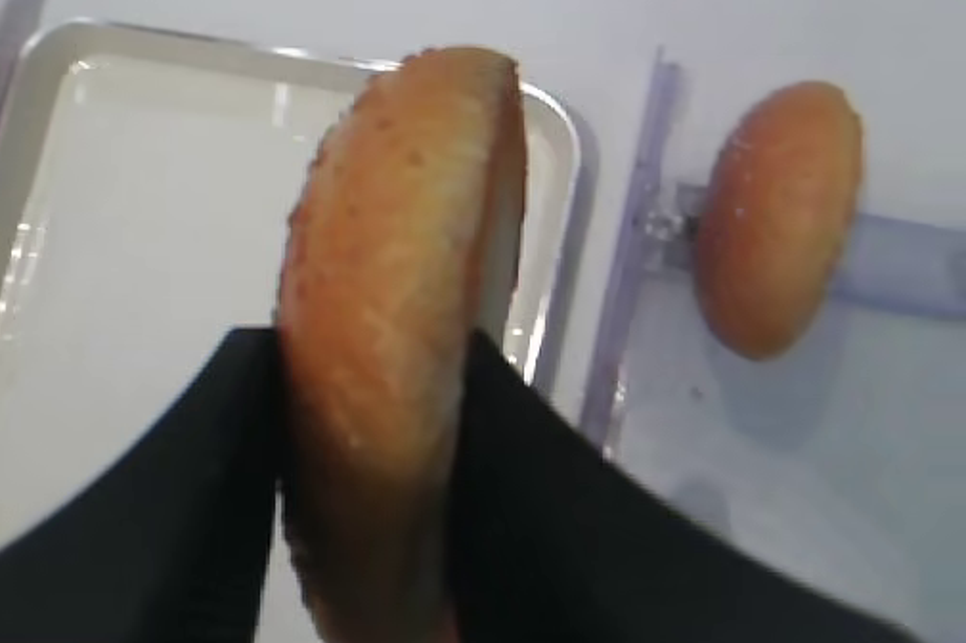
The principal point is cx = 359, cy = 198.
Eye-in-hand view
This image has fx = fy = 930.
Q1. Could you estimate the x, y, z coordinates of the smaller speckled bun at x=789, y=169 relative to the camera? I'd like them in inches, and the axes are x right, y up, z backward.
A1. 4.9, 0.3, -10.7

